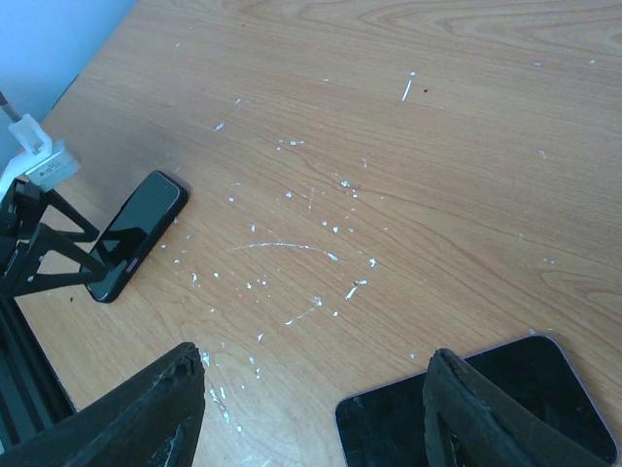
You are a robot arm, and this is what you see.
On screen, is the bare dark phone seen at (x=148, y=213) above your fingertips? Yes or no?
yes

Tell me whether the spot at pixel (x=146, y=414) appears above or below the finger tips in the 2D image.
below

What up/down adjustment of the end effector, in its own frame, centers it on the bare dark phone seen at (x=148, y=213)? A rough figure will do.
down: 0.10 metres

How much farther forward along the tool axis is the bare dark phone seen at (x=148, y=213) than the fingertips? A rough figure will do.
0.31 metres

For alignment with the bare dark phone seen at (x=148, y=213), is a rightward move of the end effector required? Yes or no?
no

